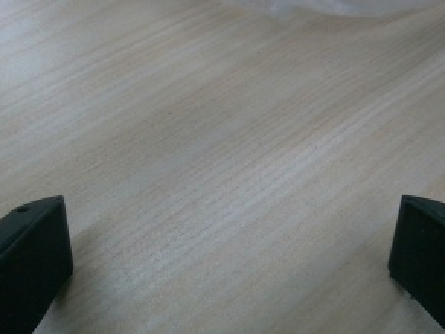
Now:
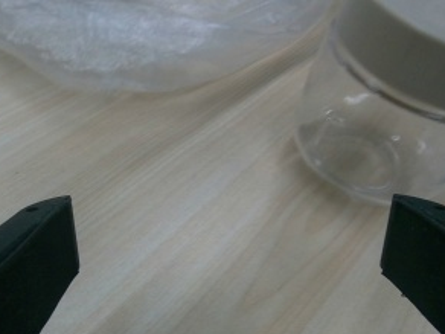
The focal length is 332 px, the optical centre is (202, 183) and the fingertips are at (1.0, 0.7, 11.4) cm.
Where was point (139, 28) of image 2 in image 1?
out of view
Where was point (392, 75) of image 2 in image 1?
out of view
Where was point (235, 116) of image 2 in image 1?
out of view
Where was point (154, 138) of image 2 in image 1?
[346, 82]
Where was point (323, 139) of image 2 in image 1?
out of view
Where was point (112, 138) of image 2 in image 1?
[288, 77]
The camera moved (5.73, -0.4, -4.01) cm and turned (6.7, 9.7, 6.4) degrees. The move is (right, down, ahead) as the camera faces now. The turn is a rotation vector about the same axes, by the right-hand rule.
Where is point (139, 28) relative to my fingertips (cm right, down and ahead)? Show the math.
Same point in image 1: out of view, so can't triangulate
Estimated depth ≈ 17.0 cm
Right of the camera = (x − centre x) × depth ÷ focal length = (139 − 202) × 17.0 ÷ 332 = -3.2 cm
Down from the camera = (y − centre y) × depth ÷ focal length = (28 − 183) × 17.0 ÷ 332 = -7.9 cm
From the fingertips = (right, down, depth) − fingertips = (-3.2, -7.9, 17.0) − (1.0, 0.7, 11.4) = (-4.2, -8.6, 5.6) cm
Would the fingertips close on that exact spot? no
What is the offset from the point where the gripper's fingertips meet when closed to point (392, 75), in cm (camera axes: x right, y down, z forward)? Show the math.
Same point in image 1: out of view, so can't triangulate
Estimated depth ≈ 11.7 cm
Right of the camera = (x − centre x) × depth ÷ focal length = (392 − 202) × 11.7 ÷ 332 = 6.7 cm
Down from the camera = (y − centre y) × depth ÷ focal length = (75 − 183) × 11.7 ÷ 332 = -3.8 cm
From the fingertips = (right, down, depth) − fingertips = (6.7, -3.8, 11.7) − (1.0, 0.7, 11.4) = (5.7, -4.5, 0.3) cm
Would the fingertips close on that exact spot? no
